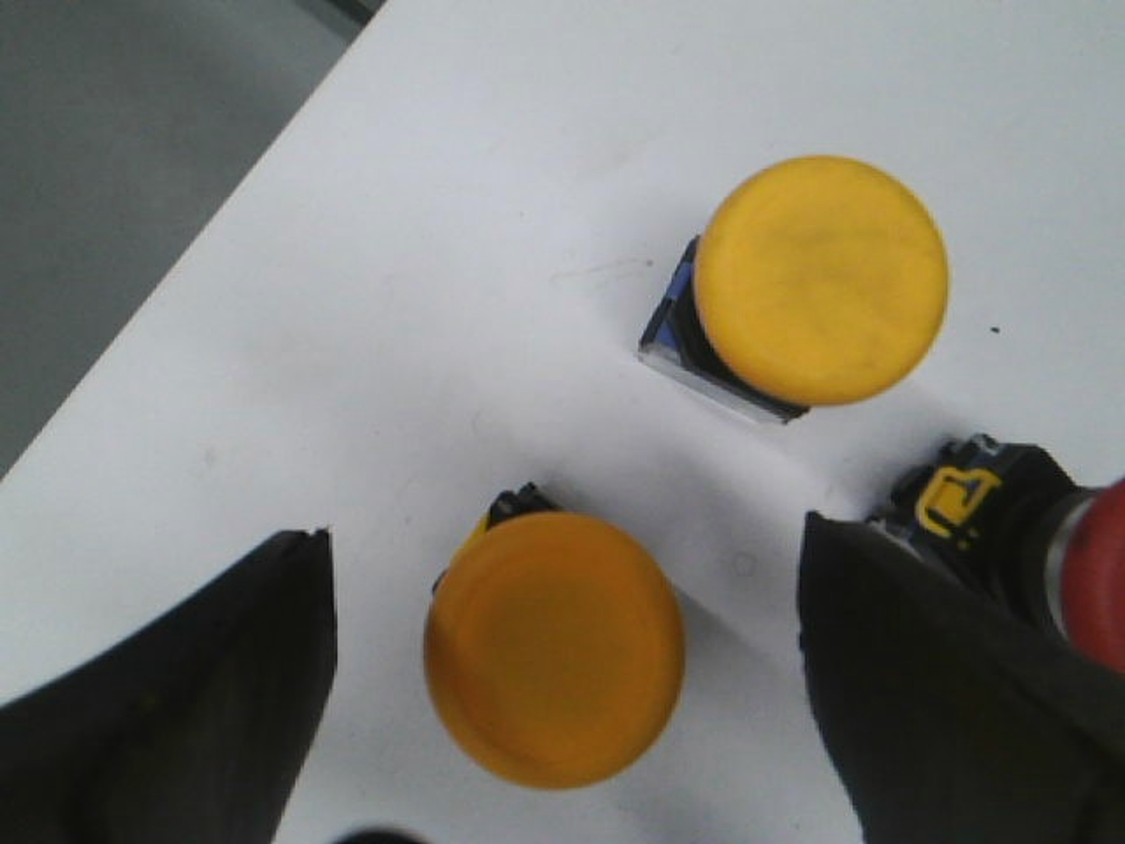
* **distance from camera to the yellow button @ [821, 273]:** 0.131m
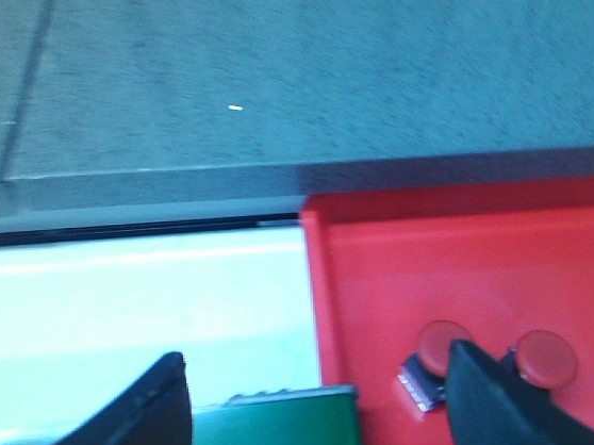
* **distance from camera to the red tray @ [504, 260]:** 0.455m
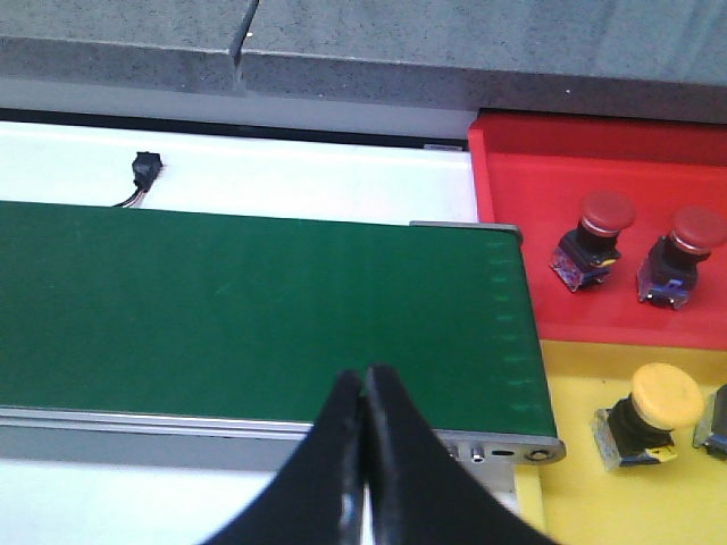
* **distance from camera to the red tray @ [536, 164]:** 0.542m
